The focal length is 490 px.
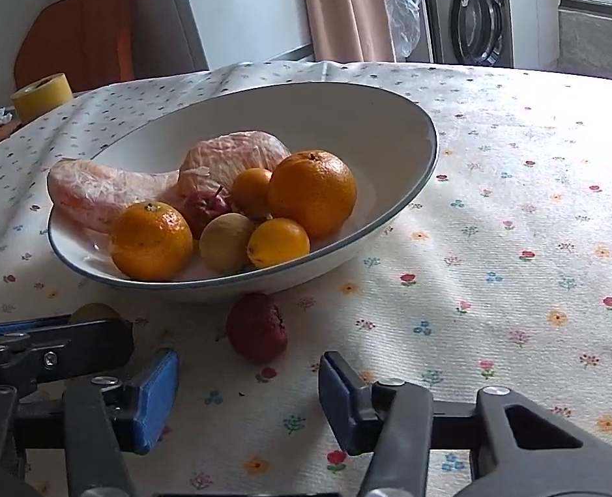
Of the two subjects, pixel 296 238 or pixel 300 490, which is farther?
pixel 296 238

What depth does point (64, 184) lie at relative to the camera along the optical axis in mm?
229

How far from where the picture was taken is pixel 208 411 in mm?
167

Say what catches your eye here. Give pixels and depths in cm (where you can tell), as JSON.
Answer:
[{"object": "yellow tape roll", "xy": [40, 94], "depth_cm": 52.3}, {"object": "brownish round fruit", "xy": [94, 312]}, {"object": "white bowl", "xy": [364, 118], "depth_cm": 28.4}, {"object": "red fruit", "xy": [256, 327], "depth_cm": 17.3}]

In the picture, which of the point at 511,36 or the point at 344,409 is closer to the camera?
the point at 344,409

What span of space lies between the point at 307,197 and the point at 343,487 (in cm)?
12.4

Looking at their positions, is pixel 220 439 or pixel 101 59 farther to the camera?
pixel 101 59

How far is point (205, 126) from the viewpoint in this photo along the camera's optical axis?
321 millimetres

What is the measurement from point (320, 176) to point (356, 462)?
12.3 cm

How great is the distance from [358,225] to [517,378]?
0.098 m

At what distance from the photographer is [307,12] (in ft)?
3.782

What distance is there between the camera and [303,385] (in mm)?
171

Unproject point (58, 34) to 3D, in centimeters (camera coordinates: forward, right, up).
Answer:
(110.1, -65.5, 58.5)

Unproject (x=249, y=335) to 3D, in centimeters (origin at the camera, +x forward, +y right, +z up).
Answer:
(17.2, -2.0, -3.1)

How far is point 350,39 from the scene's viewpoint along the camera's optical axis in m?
1.190

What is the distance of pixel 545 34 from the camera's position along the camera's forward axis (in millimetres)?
2108

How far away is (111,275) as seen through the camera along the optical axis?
0.203 m

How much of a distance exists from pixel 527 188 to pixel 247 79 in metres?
0.300
